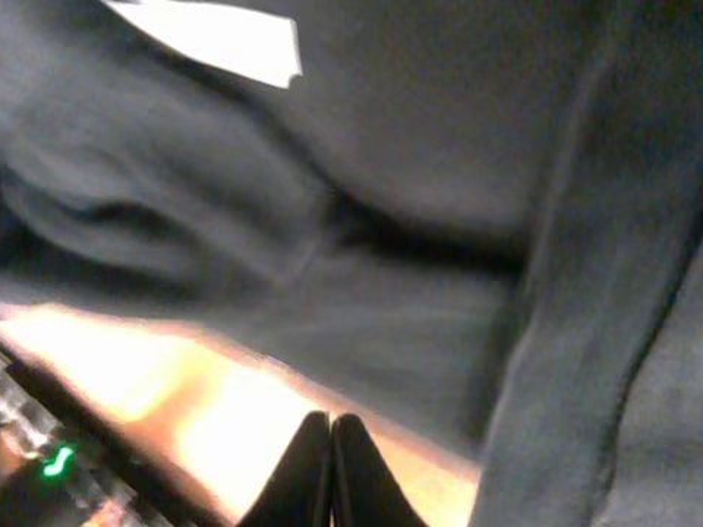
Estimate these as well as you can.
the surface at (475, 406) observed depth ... 0.130 meters
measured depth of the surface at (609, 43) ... 0.081 meters
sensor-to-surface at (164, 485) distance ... 0.325 meters
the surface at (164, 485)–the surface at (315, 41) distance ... 0.328 meters
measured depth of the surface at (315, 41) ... 0.098 meters
